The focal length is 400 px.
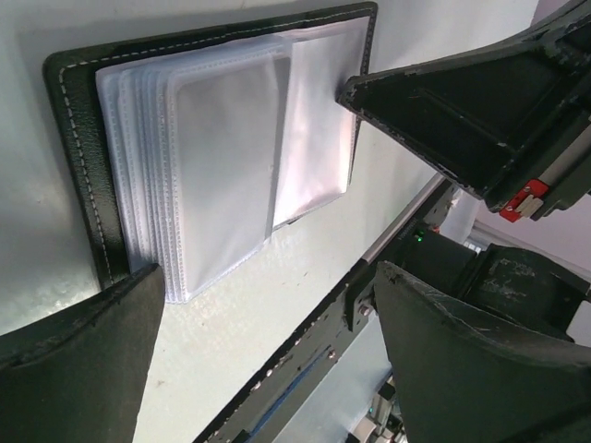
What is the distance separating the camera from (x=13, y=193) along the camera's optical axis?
0.339 feet

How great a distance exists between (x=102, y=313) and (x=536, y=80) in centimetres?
17.9

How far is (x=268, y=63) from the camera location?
0.447 ft

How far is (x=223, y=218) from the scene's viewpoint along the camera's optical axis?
0.15 m

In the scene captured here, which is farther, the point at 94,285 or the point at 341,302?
the point at 341,302

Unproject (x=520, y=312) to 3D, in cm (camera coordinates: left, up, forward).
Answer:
(-18.1, -7.4, 33.0)

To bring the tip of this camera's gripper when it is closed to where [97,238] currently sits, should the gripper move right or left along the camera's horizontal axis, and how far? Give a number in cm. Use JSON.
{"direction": "left", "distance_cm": 5.6}

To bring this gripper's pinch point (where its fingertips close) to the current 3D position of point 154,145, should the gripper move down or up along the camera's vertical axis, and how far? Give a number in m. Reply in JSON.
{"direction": "up", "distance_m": 0.041}

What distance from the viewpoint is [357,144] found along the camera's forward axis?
0.824 feet

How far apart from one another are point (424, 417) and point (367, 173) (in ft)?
0.66

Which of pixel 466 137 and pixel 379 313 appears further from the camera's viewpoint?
pixel 466 137

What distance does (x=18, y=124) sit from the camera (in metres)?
0.10

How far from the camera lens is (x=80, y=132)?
0.354 feet

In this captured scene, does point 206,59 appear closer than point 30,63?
No

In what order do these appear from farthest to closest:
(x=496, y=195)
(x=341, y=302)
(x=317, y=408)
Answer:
(x=317, y=408)
(x=341, y=302)
(x=496, y=195)

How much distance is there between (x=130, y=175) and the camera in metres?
0.12

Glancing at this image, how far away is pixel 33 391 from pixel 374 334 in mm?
501

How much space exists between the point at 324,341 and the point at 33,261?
28.9 centimetres

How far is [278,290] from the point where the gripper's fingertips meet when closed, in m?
0.11

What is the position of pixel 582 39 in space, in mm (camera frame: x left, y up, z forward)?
(-104, 67, 150)

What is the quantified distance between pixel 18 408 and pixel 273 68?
121 millimetres

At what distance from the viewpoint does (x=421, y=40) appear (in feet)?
0.83

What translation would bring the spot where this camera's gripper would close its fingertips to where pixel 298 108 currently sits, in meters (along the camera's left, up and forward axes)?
(-0.012, 0.069, 0.030)

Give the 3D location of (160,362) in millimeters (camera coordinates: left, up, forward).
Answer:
(67, -69, 191)

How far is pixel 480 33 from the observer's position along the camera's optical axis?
0.33m

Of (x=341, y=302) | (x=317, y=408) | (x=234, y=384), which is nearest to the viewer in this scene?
(x=234, y=384)

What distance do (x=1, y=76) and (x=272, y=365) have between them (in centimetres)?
26.6
